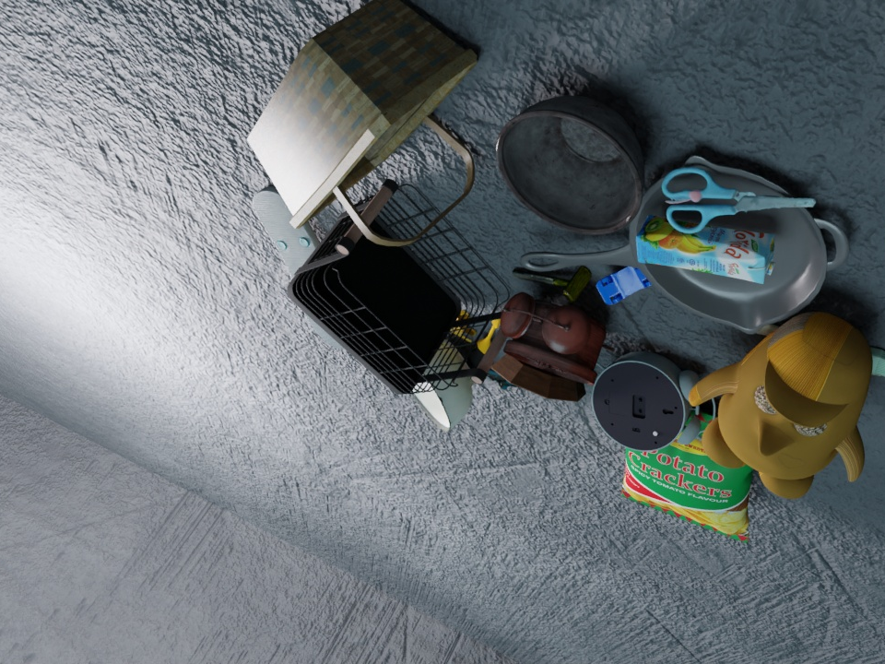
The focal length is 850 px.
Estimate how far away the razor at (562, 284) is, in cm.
100.5
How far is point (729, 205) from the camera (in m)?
0.749
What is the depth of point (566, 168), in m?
0.758
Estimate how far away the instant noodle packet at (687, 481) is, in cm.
115.4
